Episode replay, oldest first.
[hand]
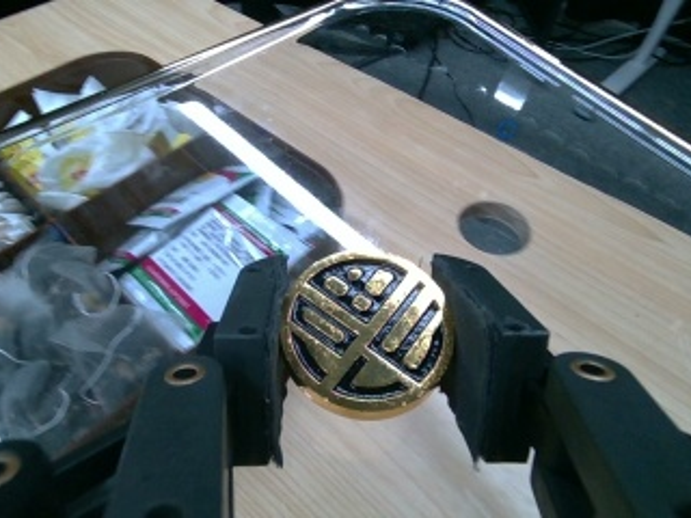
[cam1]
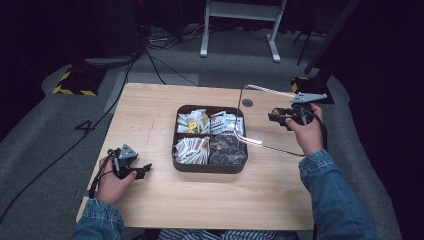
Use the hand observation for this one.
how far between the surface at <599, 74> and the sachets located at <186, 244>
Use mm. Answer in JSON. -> {"result_mm": 1809}
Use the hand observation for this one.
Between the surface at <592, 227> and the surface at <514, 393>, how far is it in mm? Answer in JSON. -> {"result_mm": 303}
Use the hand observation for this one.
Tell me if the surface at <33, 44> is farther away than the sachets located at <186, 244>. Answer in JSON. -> {"result": true}
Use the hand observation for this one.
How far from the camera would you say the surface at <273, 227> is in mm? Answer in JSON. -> {"result_mm": 254}
